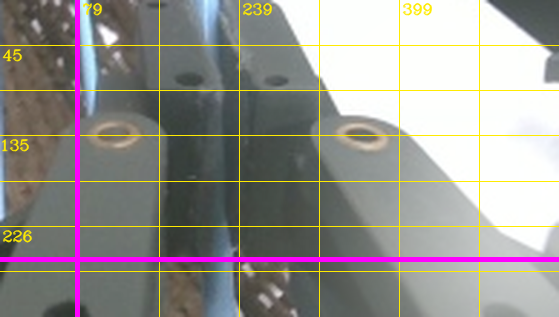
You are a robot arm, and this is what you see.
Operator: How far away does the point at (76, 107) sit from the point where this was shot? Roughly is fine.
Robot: About 0.34 m.
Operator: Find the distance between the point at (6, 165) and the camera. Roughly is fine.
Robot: About 0.30 m.
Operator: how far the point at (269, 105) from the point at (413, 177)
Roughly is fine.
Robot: About 0.02 m.
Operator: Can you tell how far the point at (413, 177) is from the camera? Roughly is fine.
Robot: About 0.08 m.
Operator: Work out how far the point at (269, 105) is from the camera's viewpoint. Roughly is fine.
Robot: About 0.09 m.
